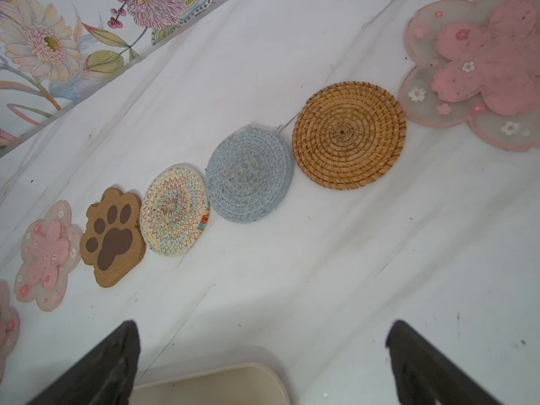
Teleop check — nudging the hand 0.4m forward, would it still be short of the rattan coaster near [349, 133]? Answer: no
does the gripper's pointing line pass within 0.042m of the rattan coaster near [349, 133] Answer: no
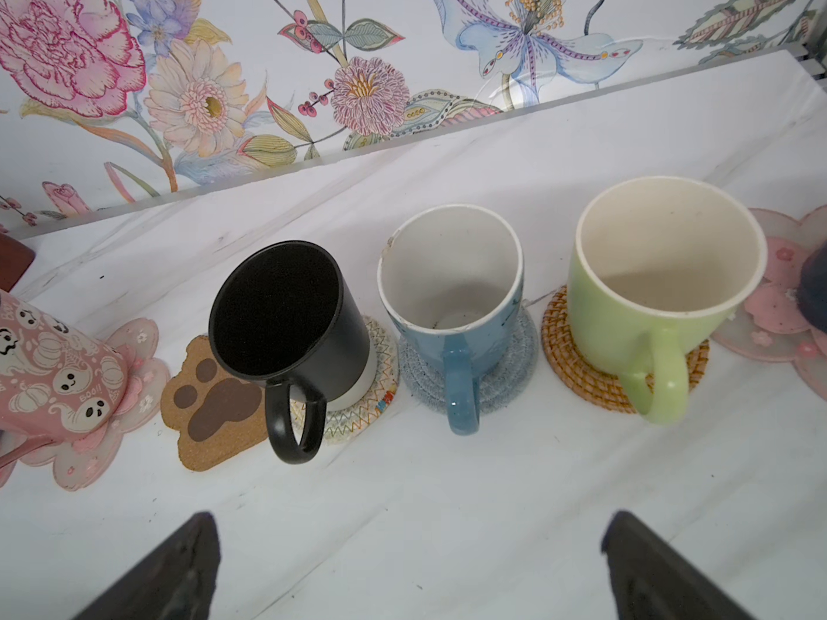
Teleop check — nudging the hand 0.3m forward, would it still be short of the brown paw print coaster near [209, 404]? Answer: no
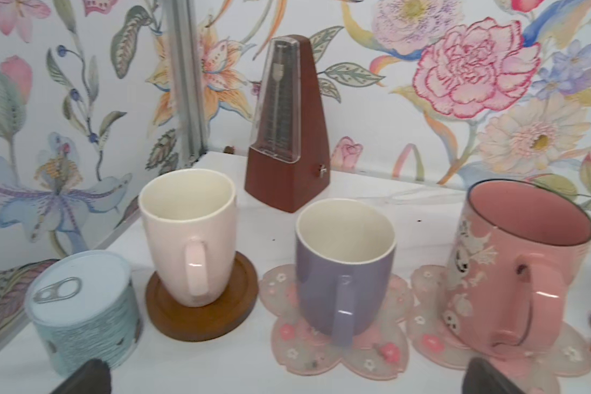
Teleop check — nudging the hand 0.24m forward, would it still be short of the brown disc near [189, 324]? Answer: no
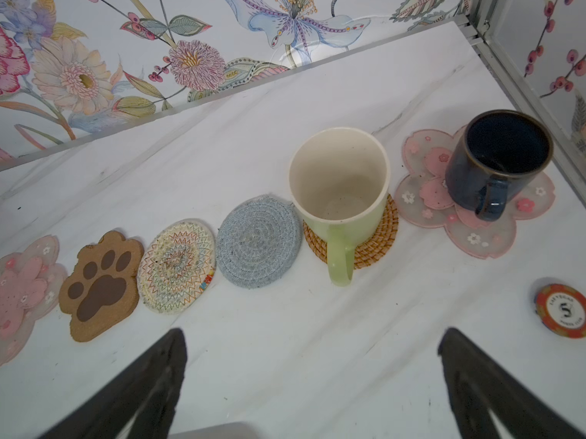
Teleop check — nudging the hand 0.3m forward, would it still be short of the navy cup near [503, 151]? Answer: no
